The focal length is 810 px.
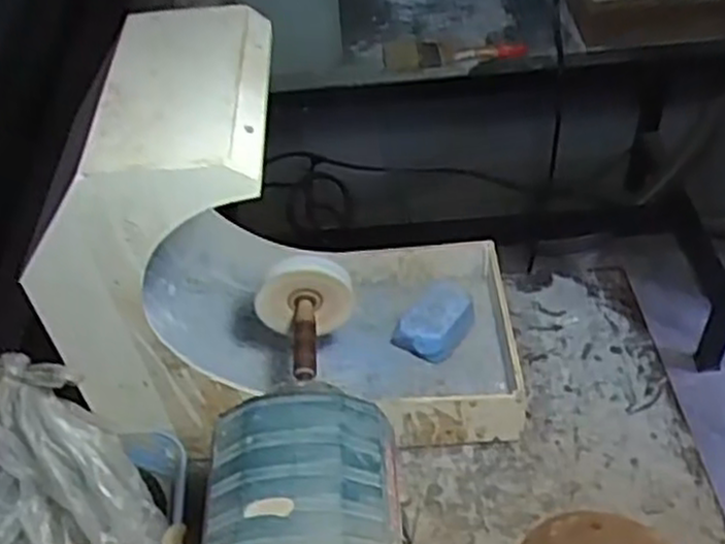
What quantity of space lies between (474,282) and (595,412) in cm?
17.3

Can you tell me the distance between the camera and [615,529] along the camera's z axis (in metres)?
0.58

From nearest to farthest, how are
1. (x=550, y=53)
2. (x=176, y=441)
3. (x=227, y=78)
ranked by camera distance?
(x=227, y=78), (x=176, y=441), (x=550, y=53)

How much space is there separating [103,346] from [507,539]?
35.5cm

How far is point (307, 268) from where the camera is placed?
2.165ft

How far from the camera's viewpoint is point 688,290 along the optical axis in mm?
1776

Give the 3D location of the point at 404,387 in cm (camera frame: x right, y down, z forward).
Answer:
(3.9, 10.7, 75.3)

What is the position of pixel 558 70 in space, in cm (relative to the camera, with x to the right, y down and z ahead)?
(27.6, -28.3, 114.7)

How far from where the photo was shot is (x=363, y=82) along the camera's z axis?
44.00 inches

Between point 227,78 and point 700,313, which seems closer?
point 227,78

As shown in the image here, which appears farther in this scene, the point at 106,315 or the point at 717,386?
the point at 717,386

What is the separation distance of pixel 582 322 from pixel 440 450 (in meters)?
0.20

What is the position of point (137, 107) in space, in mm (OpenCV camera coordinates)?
(-145, -106, 522)

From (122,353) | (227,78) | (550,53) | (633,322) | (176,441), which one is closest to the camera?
(227,78)

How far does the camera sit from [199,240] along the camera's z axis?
77.0cm

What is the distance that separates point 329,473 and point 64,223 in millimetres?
230

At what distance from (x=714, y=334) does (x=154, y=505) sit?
1.26 m

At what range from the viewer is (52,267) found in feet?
1.79

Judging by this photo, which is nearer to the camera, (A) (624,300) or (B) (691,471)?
(B) (691,471)

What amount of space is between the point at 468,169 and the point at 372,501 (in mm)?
1488

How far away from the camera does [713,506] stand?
671 mm

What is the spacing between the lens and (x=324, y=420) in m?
0.53

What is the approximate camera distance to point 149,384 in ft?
2.11
